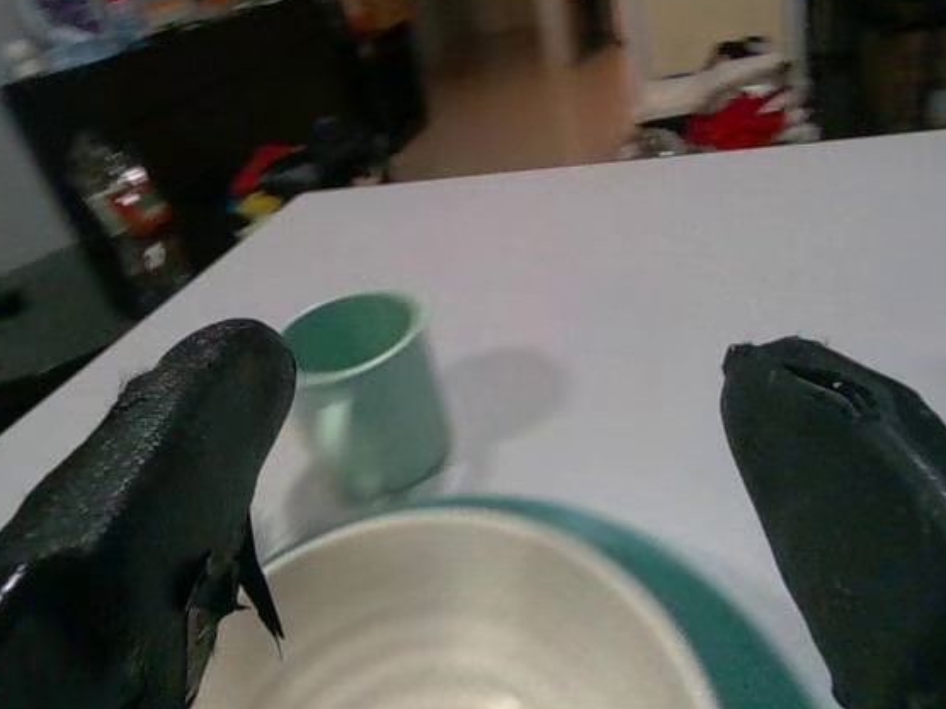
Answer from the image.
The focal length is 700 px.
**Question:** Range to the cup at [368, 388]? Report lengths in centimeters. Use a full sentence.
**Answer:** From where the picture was taken, the cup at [368, 388] is about 29.0 centimeters away.

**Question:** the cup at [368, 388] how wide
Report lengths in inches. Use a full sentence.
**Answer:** The real width of the cup at [368, 388] is roughly 2.4 inches.

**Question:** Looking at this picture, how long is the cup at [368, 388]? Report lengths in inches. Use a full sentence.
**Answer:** Taking its longest dimension, the cup at [368, 388] measures about 3.9 inches.

